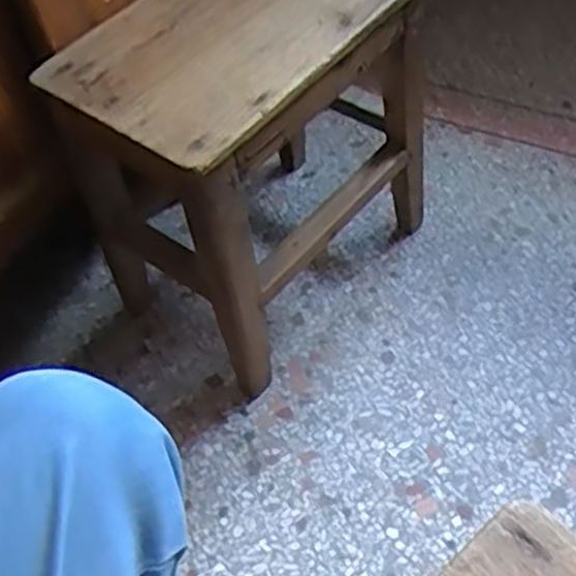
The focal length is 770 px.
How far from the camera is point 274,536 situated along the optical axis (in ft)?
2.49

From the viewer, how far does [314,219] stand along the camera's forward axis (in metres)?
0.81

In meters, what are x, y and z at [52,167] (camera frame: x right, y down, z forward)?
(-0.232, -0.119, 0.774)

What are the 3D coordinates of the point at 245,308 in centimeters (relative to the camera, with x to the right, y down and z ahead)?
(-4.1, 2.0, 75.4)

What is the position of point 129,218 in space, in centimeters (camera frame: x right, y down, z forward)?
(-17.8, -7.8, 87.9)

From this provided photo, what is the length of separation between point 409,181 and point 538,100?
0.36 meters

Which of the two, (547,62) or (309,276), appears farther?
(547,62)

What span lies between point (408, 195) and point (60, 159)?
1.322 feet

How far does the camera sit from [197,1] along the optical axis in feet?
2.43

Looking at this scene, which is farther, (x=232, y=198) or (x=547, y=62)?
(x=547, y=62)

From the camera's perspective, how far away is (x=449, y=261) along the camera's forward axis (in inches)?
37.59

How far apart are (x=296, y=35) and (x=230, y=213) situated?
0.571 feet

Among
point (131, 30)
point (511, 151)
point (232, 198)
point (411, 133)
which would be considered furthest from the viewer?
point (511, 151)

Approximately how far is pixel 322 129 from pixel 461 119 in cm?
20.3

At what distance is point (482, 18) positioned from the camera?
1265mm

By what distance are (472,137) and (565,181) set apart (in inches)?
5.73

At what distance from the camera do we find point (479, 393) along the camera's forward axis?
0.83m

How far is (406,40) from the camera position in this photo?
76.1 centimetres

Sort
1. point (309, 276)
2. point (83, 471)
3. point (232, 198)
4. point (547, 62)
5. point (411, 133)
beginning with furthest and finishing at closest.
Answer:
1. point (547, 62)
2. point (309, 276)
3. point (411, 133)
4. point (232, 198)
5. point (83, 471)

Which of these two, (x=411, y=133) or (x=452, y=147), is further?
(x=452, y=147)

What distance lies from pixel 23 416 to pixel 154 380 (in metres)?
0.51

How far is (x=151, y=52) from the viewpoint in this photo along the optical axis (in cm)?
70.7

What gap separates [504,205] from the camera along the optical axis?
3.285 ft
